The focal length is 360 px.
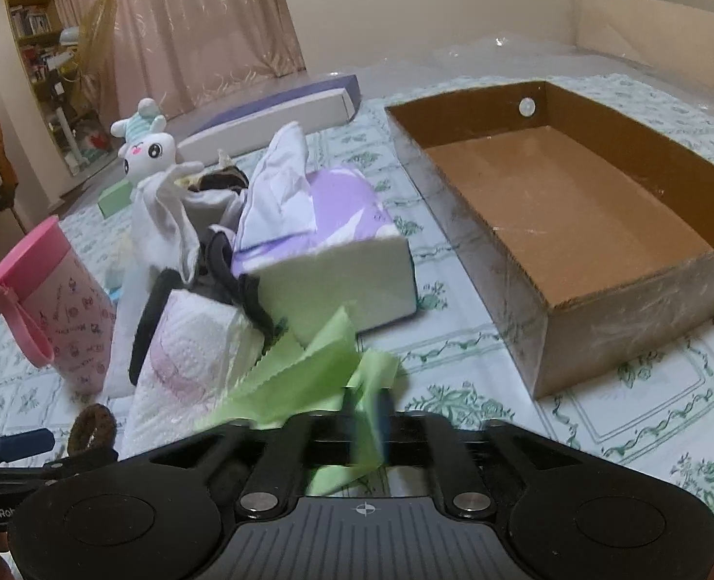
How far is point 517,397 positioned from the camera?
0.528 ft

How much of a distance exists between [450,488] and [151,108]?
728 millimetres

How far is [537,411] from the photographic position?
151 millimetres

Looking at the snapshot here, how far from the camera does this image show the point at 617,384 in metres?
0.145

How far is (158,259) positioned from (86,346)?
0.333ft

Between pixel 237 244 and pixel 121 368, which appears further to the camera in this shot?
pixel 121 368

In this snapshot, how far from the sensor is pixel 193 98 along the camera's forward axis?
180.5cm

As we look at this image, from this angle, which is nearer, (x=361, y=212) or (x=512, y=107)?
(x=361, y=212)

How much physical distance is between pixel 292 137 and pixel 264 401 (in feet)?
0.589

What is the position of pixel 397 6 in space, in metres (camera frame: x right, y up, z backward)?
(0.146, 1.099, -1.075)

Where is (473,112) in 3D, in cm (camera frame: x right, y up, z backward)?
(13.6, 21.1, -37.6)

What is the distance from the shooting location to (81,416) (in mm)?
204

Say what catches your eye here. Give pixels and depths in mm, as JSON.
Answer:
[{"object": "open cardboard box", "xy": [609, 342], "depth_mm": 136}, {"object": "plush toy", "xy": [146, 144], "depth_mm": 542}, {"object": "purple tissue box", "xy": [337, 285], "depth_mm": 191}, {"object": "bunched green cloth", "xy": [307, 377], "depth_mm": 155}]

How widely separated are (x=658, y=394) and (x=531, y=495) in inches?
5.59

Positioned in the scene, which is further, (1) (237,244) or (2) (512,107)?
(2) (512,107)

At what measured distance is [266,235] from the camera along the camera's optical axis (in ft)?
0.633

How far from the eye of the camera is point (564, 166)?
1.009ft

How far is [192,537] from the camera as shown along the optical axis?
0.152 feet
